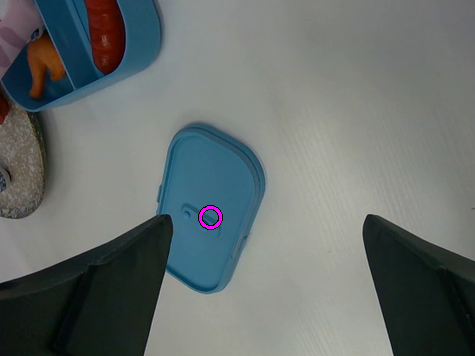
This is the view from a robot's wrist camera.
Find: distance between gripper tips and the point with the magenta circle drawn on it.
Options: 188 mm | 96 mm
188 mm

